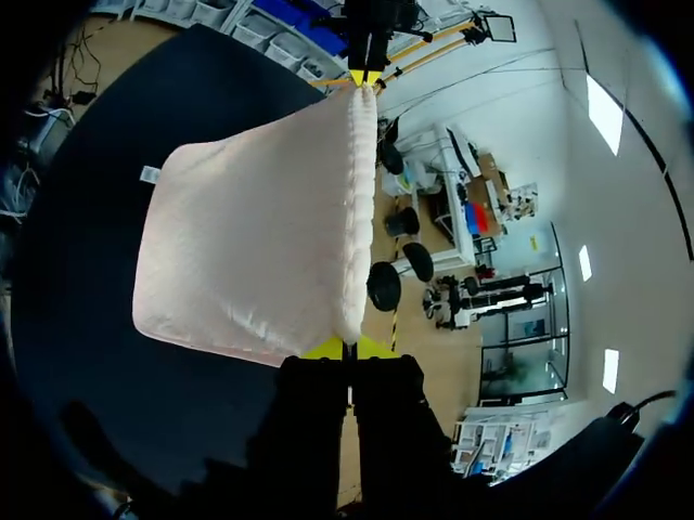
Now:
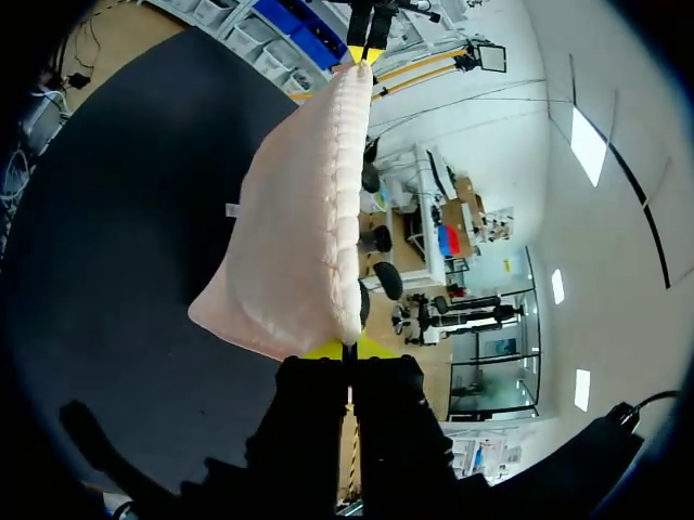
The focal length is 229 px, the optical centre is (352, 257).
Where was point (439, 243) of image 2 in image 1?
[467, 221]
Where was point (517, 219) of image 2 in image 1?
[542, 195]
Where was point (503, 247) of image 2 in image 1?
[529, 224]
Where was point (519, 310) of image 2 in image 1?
[548, 288]
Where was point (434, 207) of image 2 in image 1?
[459, 185]
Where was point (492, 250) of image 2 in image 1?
[519, 228]
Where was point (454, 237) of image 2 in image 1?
[481, 215]
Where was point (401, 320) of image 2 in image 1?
[432, 303]
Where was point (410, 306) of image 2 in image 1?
[440, 288]
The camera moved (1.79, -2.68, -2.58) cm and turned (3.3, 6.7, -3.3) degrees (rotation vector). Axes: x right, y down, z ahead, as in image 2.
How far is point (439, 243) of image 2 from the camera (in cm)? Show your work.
In image 1: (467, 221)
Lens distortion: too large to triangulate
Depth by eye ≈ 181.7 cm
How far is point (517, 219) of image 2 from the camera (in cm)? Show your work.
In image 1: (542, 195)
Lens distortion: too large to triangulate
Depth by eye ≈ 316.7 cm
